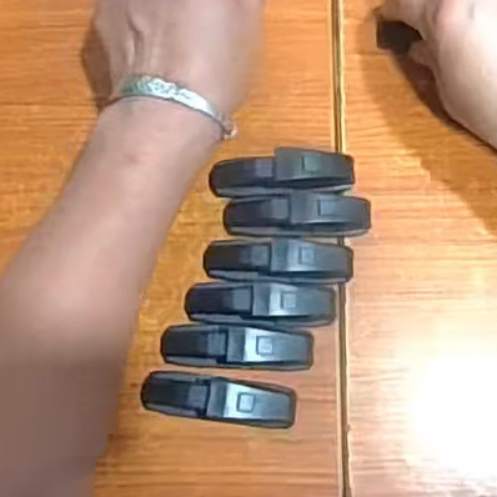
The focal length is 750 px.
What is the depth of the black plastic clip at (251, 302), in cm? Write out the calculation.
Opposite edges: (185, 301), (335, 308)
Physical size: about 7.7 cm
Size in the image = sqrt((335 - 185)^2 + (308 - 301)^2) = 150 px
Distance = focal length * physical size / size in the image = 750 * 7.7 / 150 = 38.5 cm
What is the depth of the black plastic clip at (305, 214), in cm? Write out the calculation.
Opposite edges: (223, 214), (370, 216)
Physical size: about 7.7 cm
Size in the image = sqrt((370 - 223)^2 + (216 - 214)^2) = 147 px
Distance = focal length * physical size / size in the image = 750 * 7.7 / 147 = 39.3 cm
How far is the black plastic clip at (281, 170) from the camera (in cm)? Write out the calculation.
Opposite edges: (208, 177), (353, 167)
Physical size: about 7.7 cm
Size in the image = sqrt((353 - 208)^2 + (177 - 167)^2) = 145 px
Distance = focal length * physical size / size in the image = 750 * 7.7 / 145 = 39.8 cm
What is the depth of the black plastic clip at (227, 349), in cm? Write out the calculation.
Opposite edges: (161, 344), (312, 349)
Physical size: about 7.7 cm
Size in the image = sqrt((312 - 161)^2 + (349 - 344)^2) = 151 px
Distance = focal length * physical size / size in the image = 750 * 7.7 / 151 = 38.2 cm
